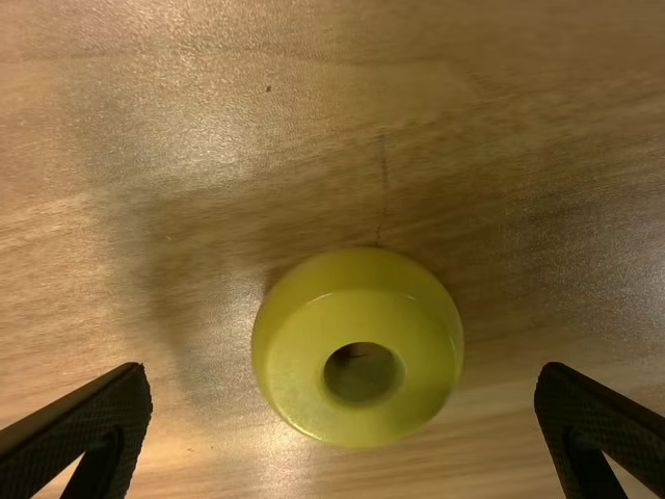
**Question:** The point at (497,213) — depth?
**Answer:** The depth is 3.8 inches.

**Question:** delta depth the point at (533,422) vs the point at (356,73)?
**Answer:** 1.5 inches.

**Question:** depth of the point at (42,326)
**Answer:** It's about 4.1 inches away.

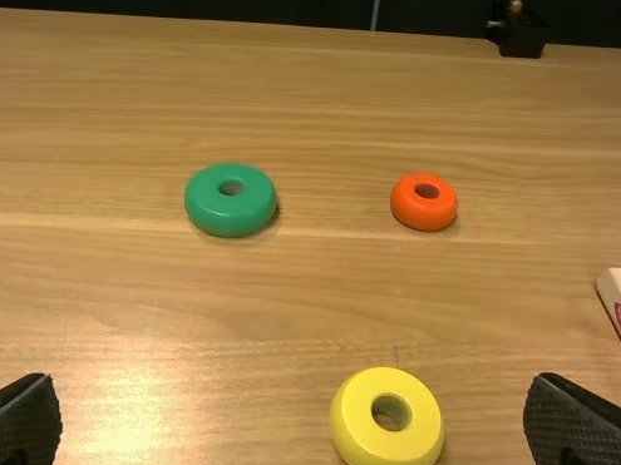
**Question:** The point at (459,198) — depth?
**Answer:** The depth is 14.0 inches.

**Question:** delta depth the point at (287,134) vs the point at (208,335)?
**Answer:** 5.8 inches.

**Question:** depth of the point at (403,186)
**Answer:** It's about 12.9 inches away.

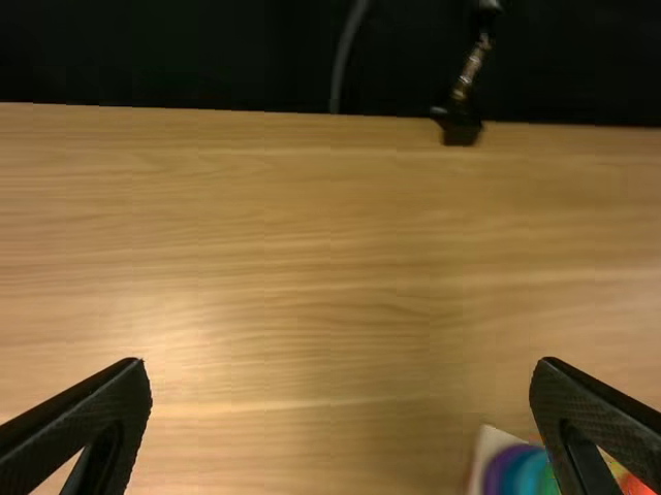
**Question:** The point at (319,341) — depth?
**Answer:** The depth is 14.6 inches.

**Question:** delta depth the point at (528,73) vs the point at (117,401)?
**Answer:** 21.3 inches.

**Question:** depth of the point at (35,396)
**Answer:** It's about 12.6 inches away.

